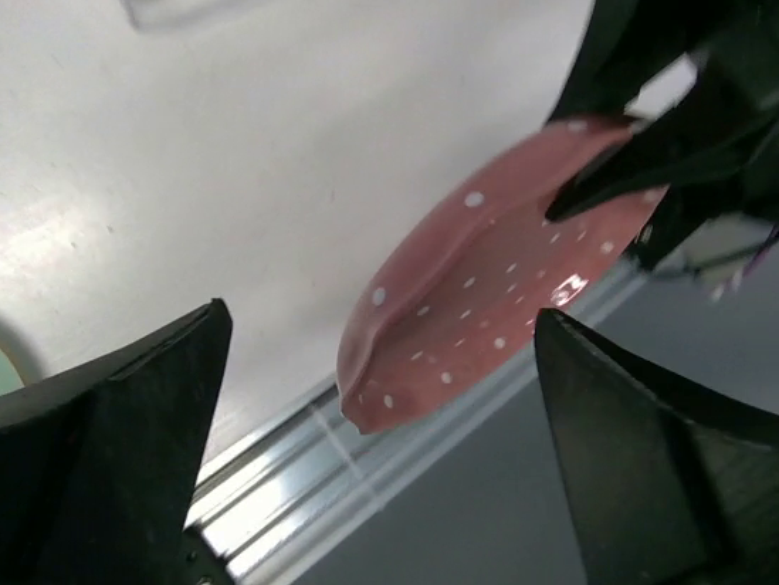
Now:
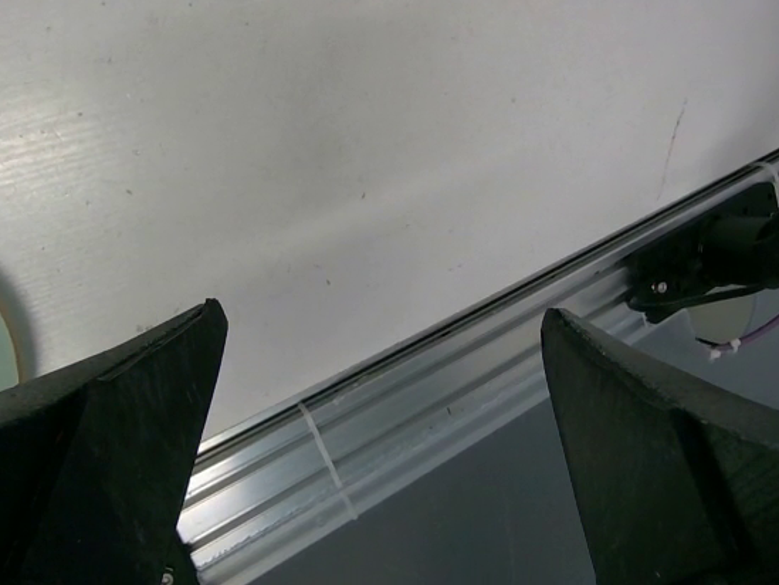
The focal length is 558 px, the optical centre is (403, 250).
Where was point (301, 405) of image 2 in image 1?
[311, 405]
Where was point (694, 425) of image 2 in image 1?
on the gripper
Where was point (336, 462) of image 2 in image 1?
[354, 454]
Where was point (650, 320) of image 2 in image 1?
[644, 267]
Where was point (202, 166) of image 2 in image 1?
[174, 194]
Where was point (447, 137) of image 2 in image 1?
[403, 127]
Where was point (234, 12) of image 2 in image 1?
[180, 48]
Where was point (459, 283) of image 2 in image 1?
hidden
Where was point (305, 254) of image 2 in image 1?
[287, 260]
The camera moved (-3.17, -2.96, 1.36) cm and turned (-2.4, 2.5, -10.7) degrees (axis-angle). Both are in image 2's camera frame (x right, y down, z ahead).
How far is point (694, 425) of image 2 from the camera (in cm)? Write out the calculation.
In image 1: it moves with the camera, so can't triangulate
Depth by eye ≈ 7.3 cm
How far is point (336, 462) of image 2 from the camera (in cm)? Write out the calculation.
In image 1: (354, 454)
Lens distortion: small
Corrected for the turn = (354, 454) rotated by (2.4, -2.5, 10.7) degrees = (296, 414)
Disparity in y = 414 − 462 = -48 px
Pixels from centre = 414 − 250 = 164 px
Depth = (focal length × move down − pixels from centre × move ahead) / disparity = (558 × (-2.96) − 164 × 1.36) / (-48) = (-1651.68 − 223.04) / (-48) = -1874.72 / (-48) = 39.1 cm
